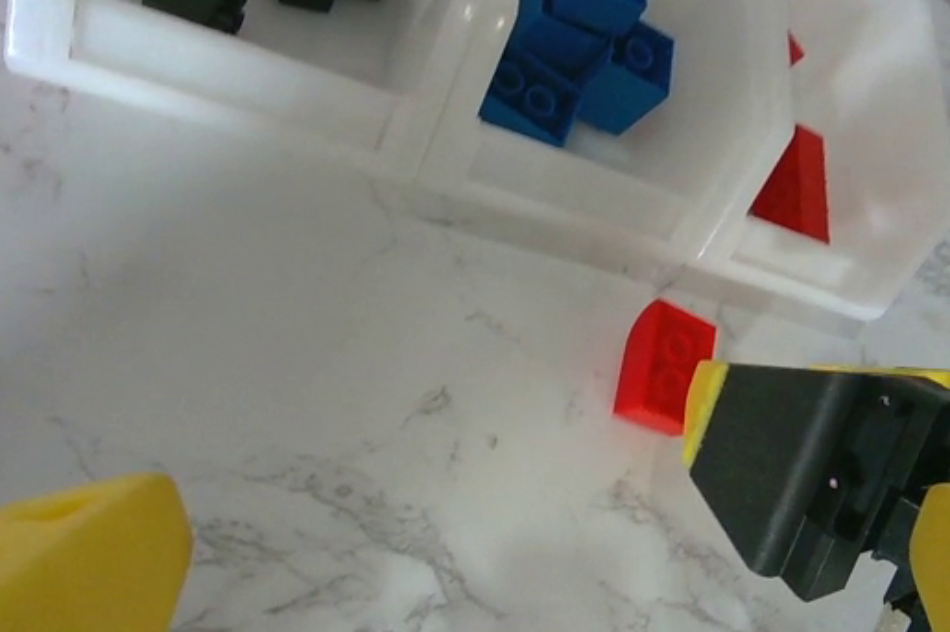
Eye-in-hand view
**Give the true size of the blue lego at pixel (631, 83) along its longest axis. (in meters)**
approx. 0.048 m

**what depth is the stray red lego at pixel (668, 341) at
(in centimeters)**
approx. 29.6 cm

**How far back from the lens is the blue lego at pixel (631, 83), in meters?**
approx. 0.298 m

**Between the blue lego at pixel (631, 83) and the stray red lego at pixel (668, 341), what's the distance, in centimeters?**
approx. 10.7 cm

